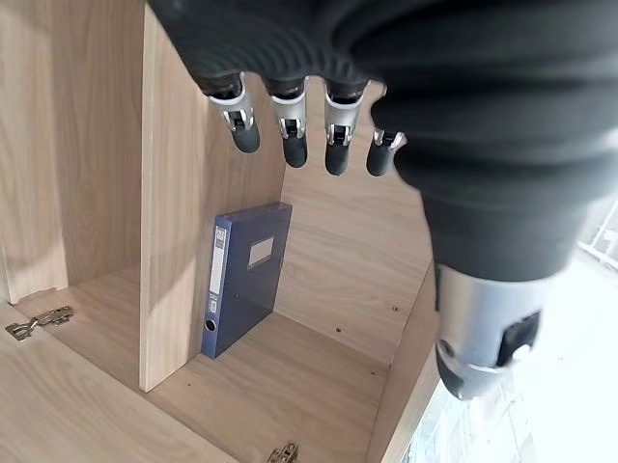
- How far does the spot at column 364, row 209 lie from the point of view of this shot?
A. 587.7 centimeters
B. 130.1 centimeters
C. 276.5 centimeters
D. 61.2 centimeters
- D.
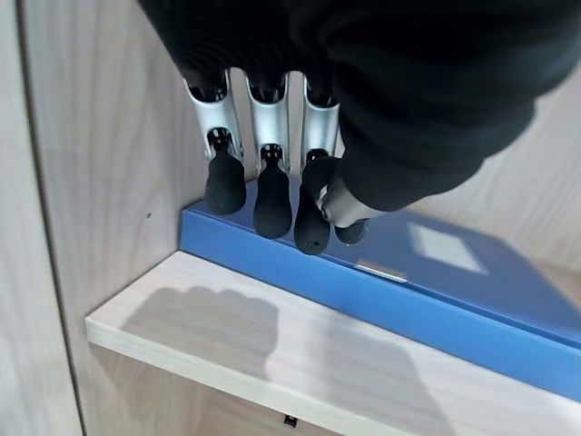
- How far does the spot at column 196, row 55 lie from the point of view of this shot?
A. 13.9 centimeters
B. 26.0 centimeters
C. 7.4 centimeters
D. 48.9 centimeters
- C.
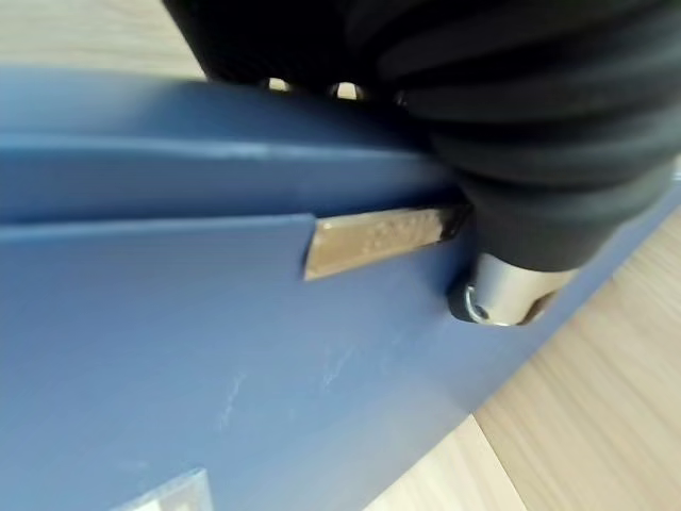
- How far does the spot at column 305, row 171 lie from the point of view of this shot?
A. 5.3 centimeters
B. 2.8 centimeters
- A.
